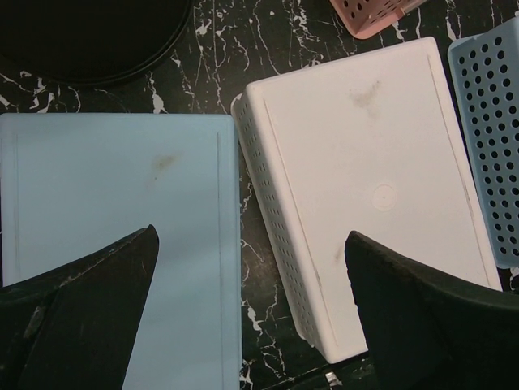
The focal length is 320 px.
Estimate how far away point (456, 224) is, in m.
0.30
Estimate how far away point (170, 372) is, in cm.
26.8
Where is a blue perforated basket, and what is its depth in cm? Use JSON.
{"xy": [483, 61], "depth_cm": 35.2}
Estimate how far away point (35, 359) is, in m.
0.07
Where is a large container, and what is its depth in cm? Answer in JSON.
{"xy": [352, 142], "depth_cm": 28.9}
